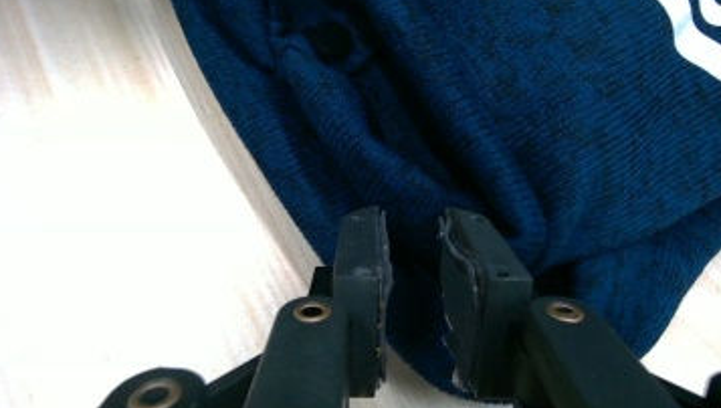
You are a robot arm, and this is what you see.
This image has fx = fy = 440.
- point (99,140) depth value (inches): 5.3
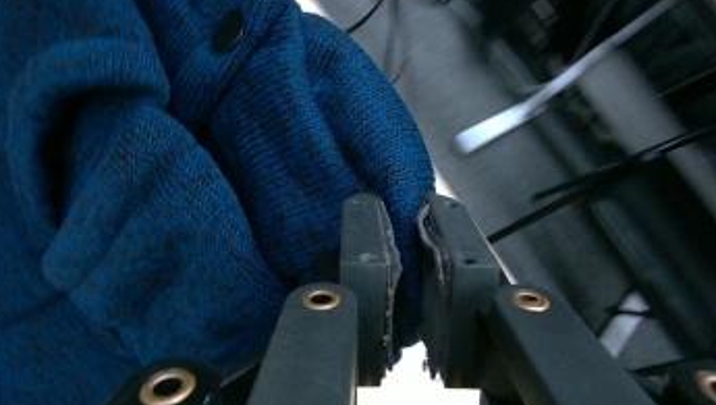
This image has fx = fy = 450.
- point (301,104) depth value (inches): 3.6
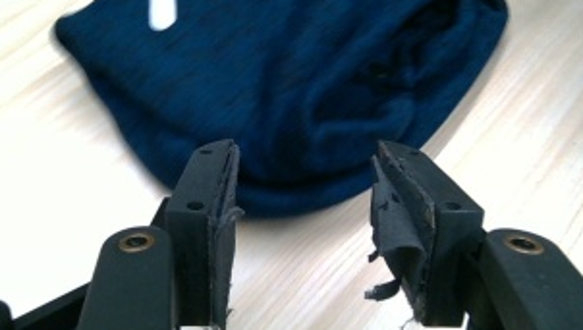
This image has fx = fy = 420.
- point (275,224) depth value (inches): 7.3
